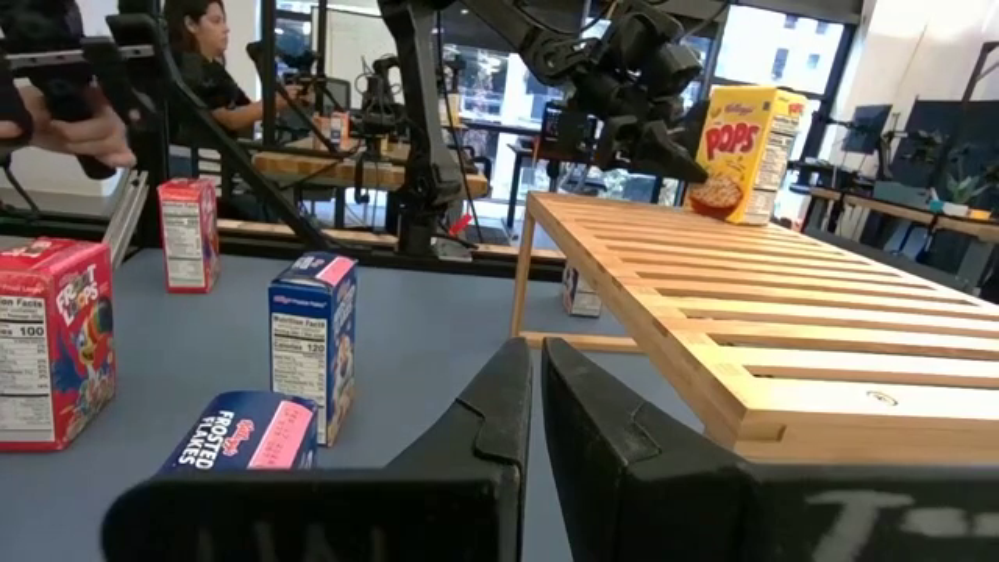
1. If the robot kept only the right half of the image, would the part of the blue box located at (252, 434) still be visible?
No
2. If every pixel's x were replaced by width minus x, which side would the blue box located at (252, 434) land on, right or left?
Right
3. For the shortest reach from an image edge to the yellow box located at (754, 111), should the arm enter from the right or left edge?
Right
